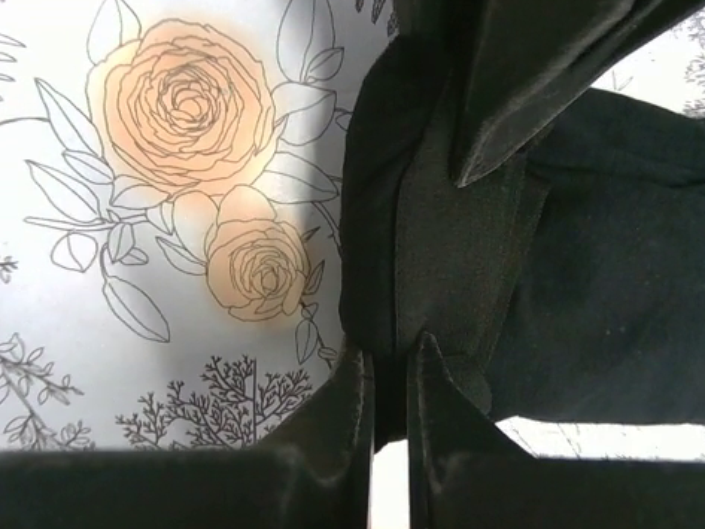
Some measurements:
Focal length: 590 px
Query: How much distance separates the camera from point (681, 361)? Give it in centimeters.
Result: It's roughly 18.7 centimeters from the lens.
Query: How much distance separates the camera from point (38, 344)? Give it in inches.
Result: I'd say 5.5 inches.
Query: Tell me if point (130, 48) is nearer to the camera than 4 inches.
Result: no
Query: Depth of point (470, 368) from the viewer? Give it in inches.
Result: I'd estimate 6.0 inches.
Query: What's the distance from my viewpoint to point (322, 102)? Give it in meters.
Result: I'd say 0.148 meters.
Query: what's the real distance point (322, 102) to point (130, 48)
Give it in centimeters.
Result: 4.5 centimeters or so.
